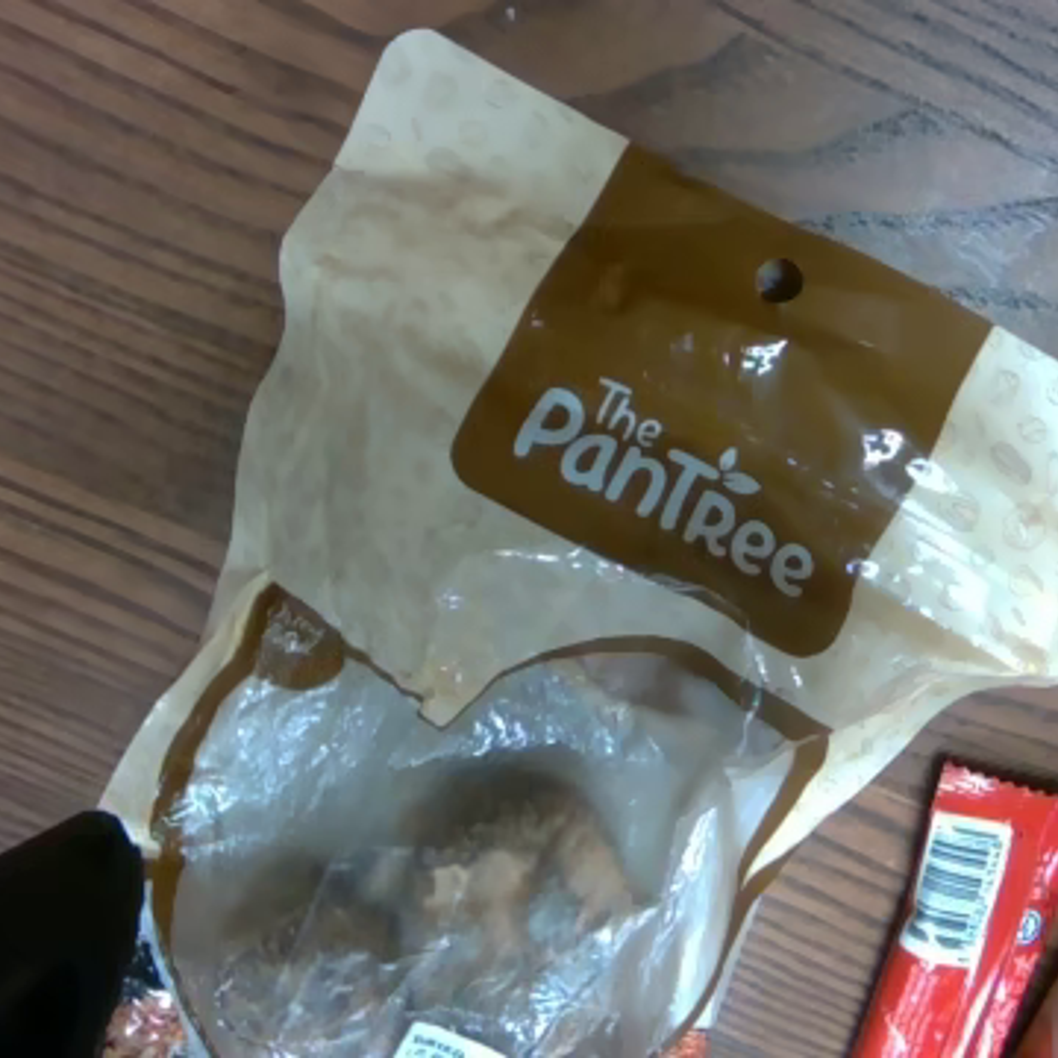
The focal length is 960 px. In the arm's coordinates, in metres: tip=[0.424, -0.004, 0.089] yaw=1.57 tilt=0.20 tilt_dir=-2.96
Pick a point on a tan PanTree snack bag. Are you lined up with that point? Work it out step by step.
Tan PanTree snack bag: pixel (686, 509)
Where the gripper would land: (634, 631)
Offset right in the picture ≈ 0.008 m
Offset up in the picture ≈ 0.020 m
Picture right, in the arm's axes = (cos(yaw), sin(yaw)) = (cos(1.57), sin(1.57)) = (0.001, 1.000)
Picture up, in the arm's axes = (-sin(yaw), cos(yaw)) = (-1.000, 0.001)
Move = offset right × picture right + offset up × picture up = 0.008 × (0.001, 1.000) + 0.020 × (-1.000, 0.001) = (-0.020, 0.008) m
Goal = tip + move = (0.424, -0.004) + (-0.020, 0.008) = (0.404, 0.004) m
Distance to move = √((-0.020)² + 0.008²) = 0.022 m
Lined up (within 0.02 m)? 0.022 ≥ 0.02, so no
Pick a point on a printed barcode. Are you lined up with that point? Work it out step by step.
Printed barcode: pixel (965, 850)
Where the gripper would land: (634, 631)
Offset right in the picture ≈ 0.066 m
Offset up in the picture ≈ -0.052 m
Picture right, in the arm's axes = (cos(yaw), sin(yaw)) = (cos(1.57), sin(1.57)) = (0.001, 1.000)
Picture up, in the arm's axes = (-sin(yaw), cos(yaw)) = (-1.000, 0.001)
Move = offset right × picture right + offset up × picture up = 0.066 × (0.001, 1.000) + (-0.052) × (-1.000, 0.001) = (0.052, 0.066) m
Goal = tip + move = (0.424, -0.004) + (0.052, 0.066) = (0.476, 0.062) m
Distance to move = √(0.052² + 0.066²) = 0.084 m
Lined up (within 0.02 m)? 0.084 ≥ 0.02, so no
